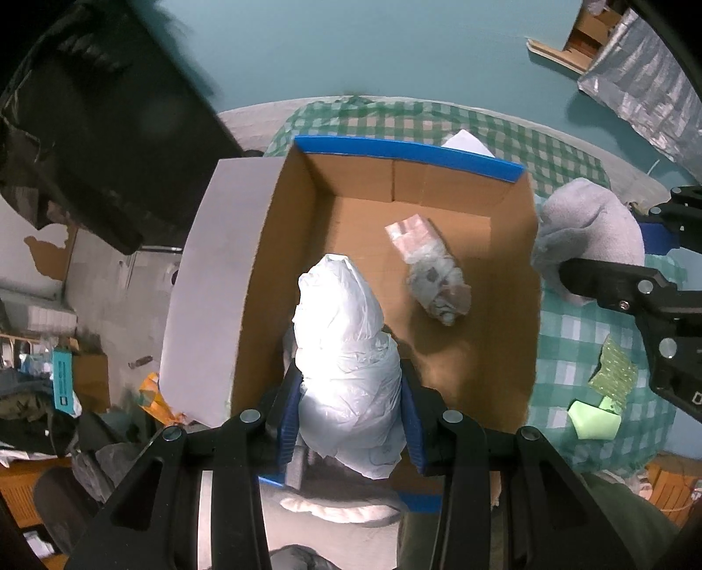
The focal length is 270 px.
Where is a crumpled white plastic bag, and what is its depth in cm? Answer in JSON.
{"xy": [347, 351], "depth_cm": 9.5}
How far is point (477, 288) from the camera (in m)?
0.284
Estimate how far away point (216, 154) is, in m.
0.831
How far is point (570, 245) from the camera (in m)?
0.080
